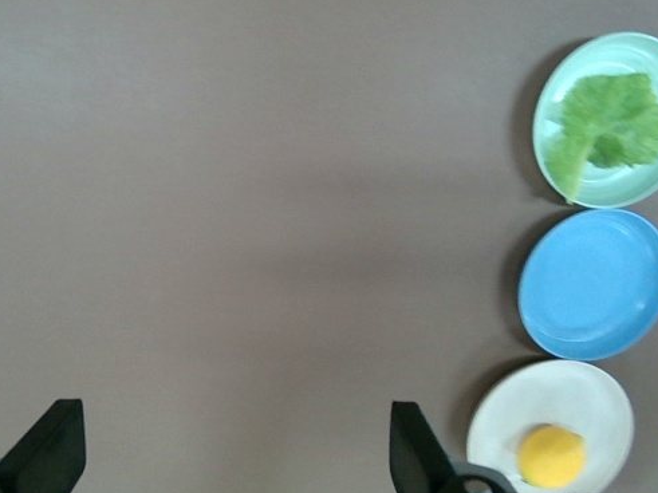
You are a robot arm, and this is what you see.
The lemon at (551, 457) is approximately 8.5 cm in width.
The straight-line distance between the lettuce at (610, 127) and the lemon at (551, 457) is 42.2 cm.
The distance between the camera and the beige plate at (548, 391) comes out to 68.5 cm.
